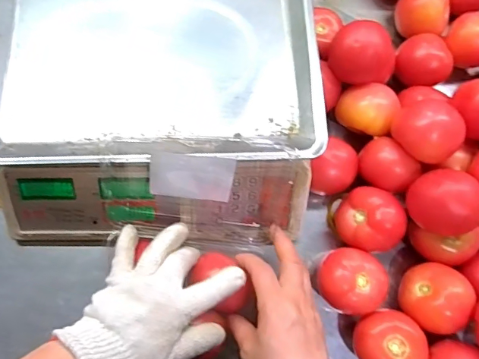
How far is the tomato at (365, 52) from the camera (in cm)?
46.8
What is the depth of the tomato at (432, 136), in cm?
44.2
